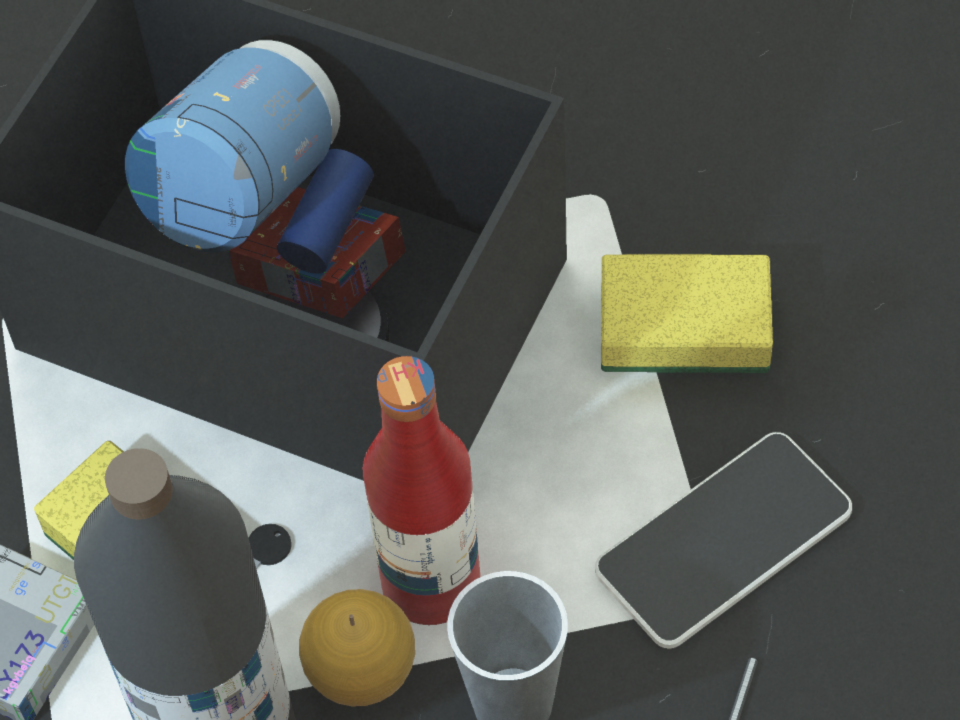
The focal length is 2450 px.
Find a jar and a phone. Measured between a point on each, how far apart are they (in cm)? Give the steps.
Jar: at (233, 145), depth ≈ 140.5 cm
Phone: at (722, 539), depth ≈ 146.9 cm
Offset across the image ≈ 36.9 cm
Depth offset = 146.9 − 140.5 = 6.4 cm
Straight-line distance = √(offset across the image² + depth offset²) = √(36.9² + 6.4²) = 37.5 cm
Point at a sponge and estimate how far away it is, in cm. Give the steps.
Location: (686, 313)
Opposite edges: (601, 313), (771, 314)
Apparent size = √((771 − 601)² + (314 − 313)²) = 170 px
Actual size ≈ 10.6 cm
Depth = focal length × actual size / apparent size = 2450 × 10.6 / 170 = 152.8 cm
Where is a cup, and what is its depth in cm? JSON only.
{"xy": [509, 643], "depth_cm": 141.2}
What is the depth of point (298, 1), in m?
1.715
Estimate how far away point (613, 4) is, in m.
1.702
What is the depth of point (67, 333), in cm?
151.7
